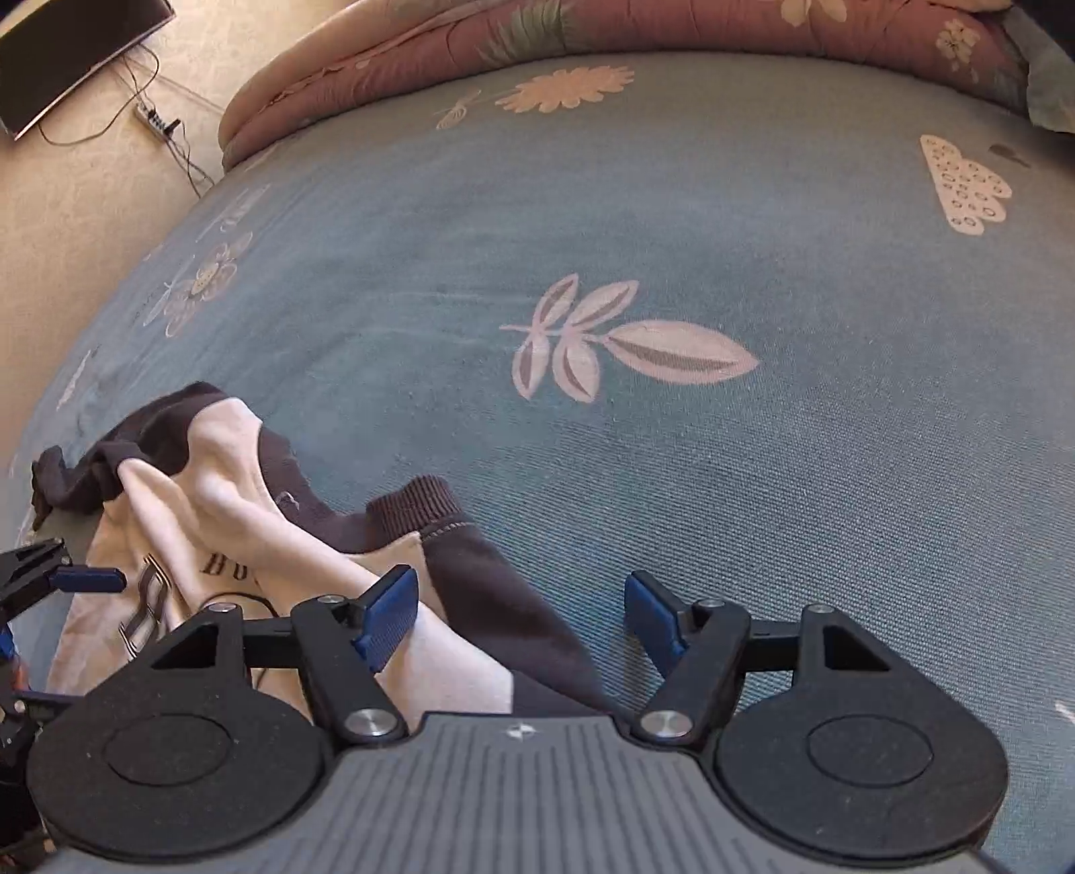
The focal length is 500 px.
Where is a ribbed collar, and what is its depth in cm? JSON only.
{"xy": [414, 505], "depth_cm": 18.4}
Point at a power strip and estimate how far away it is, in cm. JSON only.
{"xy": [155, 122], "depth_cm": 108.7}
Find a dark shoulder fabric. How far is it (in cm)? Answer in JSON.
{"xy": [498, 606], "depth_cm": 15.8}
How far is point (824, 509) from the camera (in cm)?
14.8
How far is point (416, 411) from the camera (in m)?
0.244
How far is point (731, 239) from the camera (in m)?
0.224
